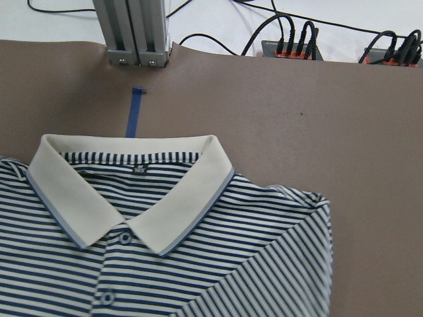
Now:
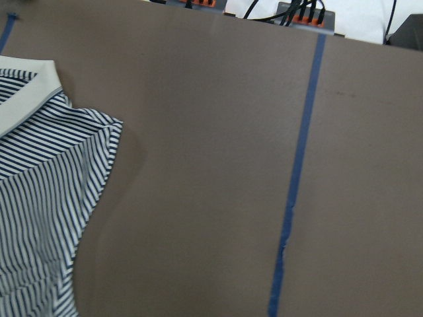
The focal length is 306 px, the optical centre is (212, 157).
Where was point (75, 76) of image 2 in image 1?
[236, 149]
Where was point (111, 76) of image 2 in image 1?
[278, 143]
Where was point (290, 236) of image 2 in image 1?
out of view
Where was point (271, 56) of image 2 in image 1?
out of view
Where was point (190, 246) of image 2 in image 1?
out of view
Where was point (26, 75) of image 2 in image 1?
[186, 157]
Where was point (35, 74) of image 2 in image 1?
[197, 154]
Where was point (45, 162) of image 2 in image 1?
[244, 262]
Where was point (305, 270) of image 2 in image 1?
out of view
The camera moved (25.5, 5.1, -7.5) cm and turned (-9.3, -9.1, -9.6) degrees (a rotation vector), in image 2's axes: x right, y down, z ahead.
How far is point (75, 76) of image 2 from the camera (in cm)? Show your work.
Match in image 1: (236, 149)
Lens distortion: small
Without the rotation = (236, 149) rotated by (9.3, 9.1, 9.6) degrees = (292, 106)
Shift in x = 292 − 75 = 217 px
Pixels from centre = 292 − 212 = 80 px
Depth = (focal length × move right − pixels from centre × move ahead) ÷ shift = (306 × 25.5 − 80 × (-7.5)) ÷ 217 = (7803 − (-600)) ÷ 217 = 8403 ÷ 217 = 38.7 cm
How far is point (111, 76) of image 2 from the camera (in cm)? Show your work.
Match in image 1: (278, 143)
Lens distortion: small
Without the rotation = (278, 143) rotated by (9.3, 9.1, 9.6) degrees = (339, 107)
Shift in x = 339 − 111 = 228 px
Pixels from centre = 339 − 212 = 127 px
Depth = (focal length × move right − pixels from centre × move ahead) ÷ shift = (306 × 25.5 − 127 × (-7.5)) ÷ 228 = (7803 − (-952.5)) ÷ 228 = 8755.5 ÷ 228 = 38.4 cm
